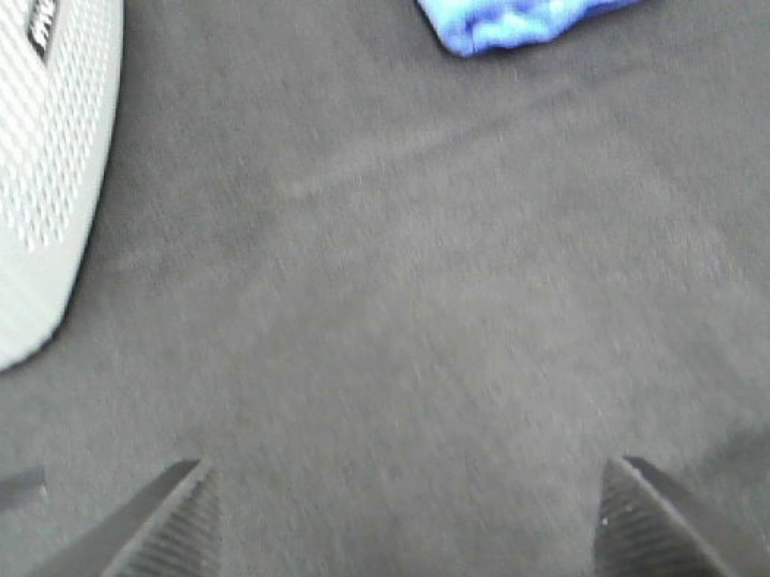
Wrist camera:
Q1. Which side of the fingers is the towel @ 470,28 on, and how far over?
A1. 4.7 centimetres right

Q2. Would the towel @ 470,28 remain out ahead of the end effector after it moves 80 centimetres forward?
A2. No

